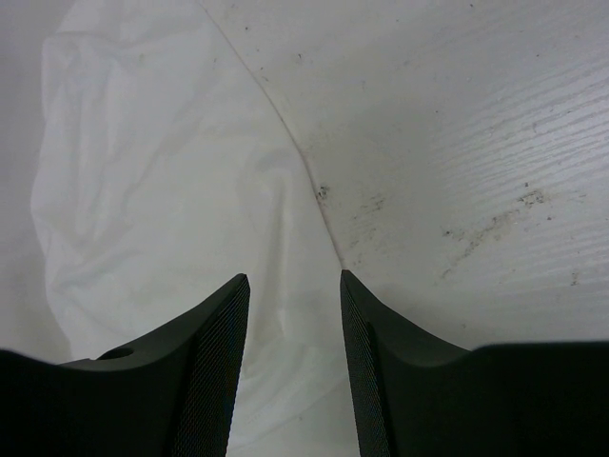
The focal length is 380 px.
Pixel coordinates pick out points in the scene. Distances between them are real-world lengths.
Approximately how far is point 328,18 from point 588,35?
0.119 m

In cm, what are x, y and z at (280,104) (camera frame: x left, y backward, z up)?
(1.5, -21.7, 7.4)

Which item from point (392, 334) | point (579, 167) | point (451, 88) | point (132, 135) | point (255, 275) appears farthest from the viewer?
point (132, 135)

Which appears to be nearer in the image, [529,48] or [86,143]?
[529,48]

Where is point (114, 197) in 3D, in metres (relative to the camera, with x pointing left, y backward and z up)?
(0.159, -0.309, 0.029)

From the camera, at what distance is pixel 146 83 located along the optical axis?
0.944 feet

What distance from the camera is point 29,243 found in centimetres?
39.8

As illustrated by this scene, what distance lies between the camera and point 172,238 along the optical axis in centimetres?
26.8

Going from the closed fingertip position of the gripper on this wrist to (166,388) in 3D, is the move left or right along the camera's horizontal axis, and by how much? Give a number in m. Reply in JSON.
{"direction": "left", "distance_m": 0.020}

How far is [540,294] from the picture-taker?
0.483 ft

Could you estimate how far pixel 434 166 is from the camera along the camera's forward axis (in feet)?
0.557

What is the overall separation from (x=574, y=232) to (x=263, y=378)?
0.175 metres

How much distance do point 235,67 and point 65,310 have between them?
283 mm

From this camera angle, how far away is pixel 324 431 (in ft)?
0.653

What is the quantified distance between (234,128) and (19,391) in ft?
0.706

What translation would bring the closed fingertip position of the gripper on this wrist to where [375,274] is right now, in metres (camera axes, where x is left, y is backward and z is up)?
(-0.039, -0.036, -0.002)

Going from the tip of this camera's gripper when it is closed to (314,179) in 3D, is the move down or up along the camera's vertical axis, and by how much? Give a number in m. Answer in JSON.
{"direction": "up", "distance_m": 0.048}

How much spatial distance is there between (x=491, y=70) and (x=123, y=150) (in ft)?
0.887

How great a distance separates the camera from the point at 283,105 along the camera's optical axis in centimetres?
21.6

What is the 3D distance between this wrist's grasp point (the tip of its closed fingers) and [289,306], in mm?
67

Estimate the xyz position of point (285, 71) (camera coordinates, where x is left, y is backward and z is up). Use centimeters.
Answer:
(1.2, -21.5, 9.2)

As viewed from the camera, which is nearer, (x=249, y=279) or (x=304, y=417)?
(x=304, y=417)

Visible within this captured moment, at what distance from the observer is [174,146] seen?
268 mm

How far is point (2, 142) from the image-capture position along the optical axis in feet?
1.443

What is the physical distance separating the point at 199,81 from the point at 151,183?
8.4 centimetres

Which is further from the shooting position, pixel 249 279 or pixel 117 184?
pixel 117 184

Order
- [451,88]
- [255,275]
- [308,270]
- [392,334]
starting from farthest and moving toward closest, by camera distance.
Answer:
[255,275] > [308,270] > [451,88] > [392,334]
